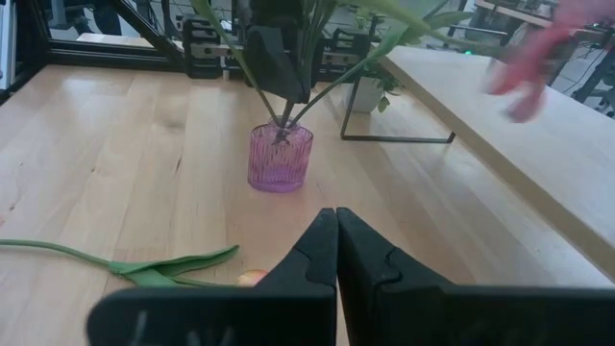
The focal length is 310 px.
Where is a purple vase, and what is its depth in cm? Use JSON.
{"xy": [281, 147], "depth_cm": 31.8}
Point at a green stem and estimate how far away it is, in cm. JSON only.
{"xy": [99, 259], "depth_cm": 25.4}
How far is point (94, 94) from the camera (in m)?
0.464
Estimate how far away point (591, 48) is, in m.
2.772
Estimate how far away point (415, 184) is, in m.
0.419
